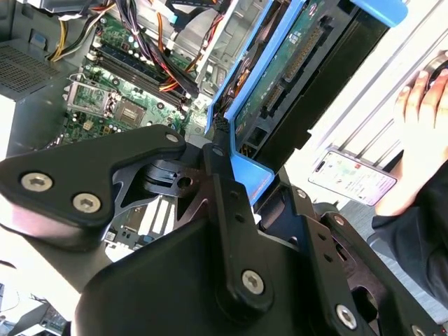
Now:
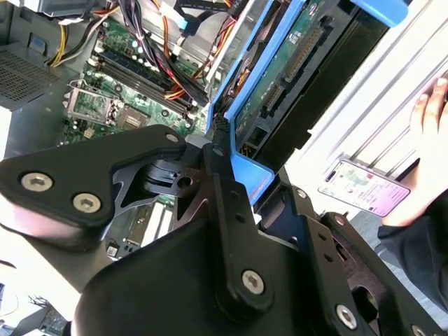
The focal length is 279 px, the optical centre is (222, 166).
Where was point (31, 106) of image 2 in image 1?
[33, 97]
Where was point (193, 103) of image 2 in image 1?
[187, 95]
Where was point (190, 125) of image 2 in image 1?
[184, 117]
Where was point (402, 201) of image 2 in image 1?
[389, 191]
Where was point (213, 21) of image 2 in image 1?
[205, 17]
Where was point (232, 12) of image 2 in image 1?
[217, 7]
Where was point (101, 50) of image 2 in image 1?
[99, 45]
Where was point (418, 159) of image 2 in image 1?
[402, 150]
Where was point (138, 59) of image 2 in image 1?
[134, 54]
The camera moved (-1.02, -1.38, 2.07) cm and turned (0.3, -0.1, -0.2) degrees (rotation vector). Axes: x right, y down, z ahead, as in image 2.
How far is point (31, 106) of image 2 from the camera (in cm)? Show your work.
In image 1: (33, 97)
Lens distortion: small
With the camera's turn undone = (33, 97) rotated by (-0.3, 0.1, 0.2) degrees = (34, 98)
Parallax in y = 98 - 106 = -8 px, too small to triangulate
Depth ≈ 31.0 cm
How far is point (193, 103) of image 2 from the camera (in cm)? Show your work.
In image 1: (187, 95)
Lens distortion: small
With the camera's turn undone = (187, 95) rotated by (-0.3, 0.1, 0.2) degrees = (188, 96)
Parallax in y = 96 - 103 = -7 px, too small to triangulate
Depth ≈ 39.3 cm
